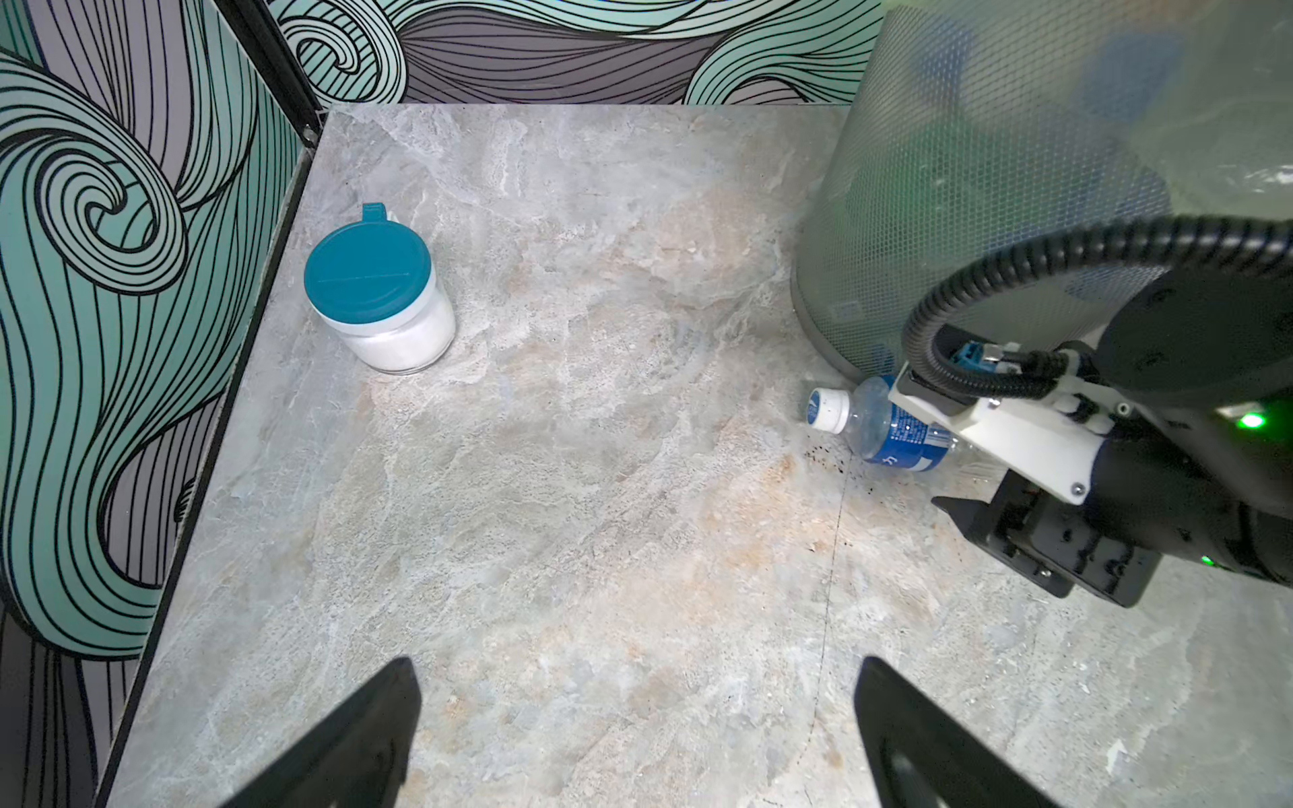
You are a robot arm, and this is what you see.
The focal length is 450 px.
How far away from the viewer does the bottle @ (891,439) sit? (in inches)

about 12.4 inches

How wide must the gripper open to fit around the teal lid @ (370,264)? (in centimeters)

about 8.3 centimeters

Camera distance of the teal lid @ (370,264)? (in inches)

about 12.7 inches

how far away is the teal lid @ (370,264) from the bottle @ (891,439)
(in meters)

about 0.383 meters

